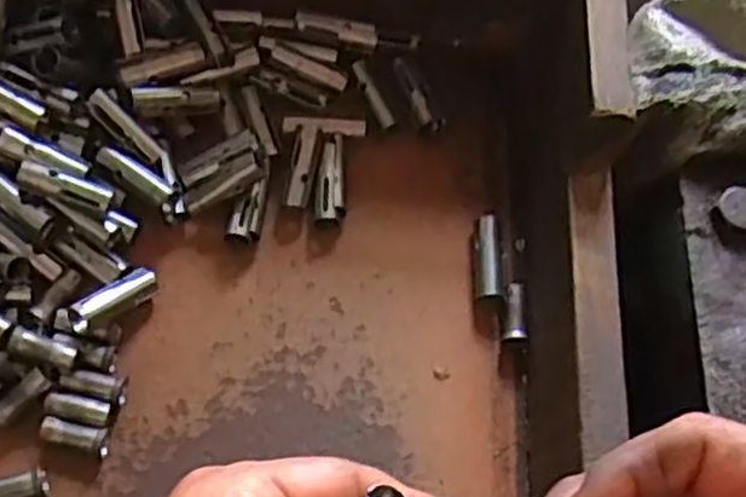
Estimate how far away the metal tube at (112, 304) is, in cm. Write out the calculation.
Edges: (70, 324), (156, 276)
Real size: about 3.9 cm
Apparent size = sqrt((156 - 70)^2 + (324 - 276)^2) = 98 px
Focal length: about 850 px
Distance from the camera = focal length * real size / apparent size = 850 * 3.9 / 98 = 33.8 cm
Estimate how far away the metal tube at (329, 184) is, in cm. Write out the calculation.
Edges: (329, 135), (329, 223)
Real size: about 3.8 cm
Apparent size = 223 - 135 = 88 px
Distance from the camera = focal length * real size / apparent size = 850 * 3.8 / 88 = 36.7 cm
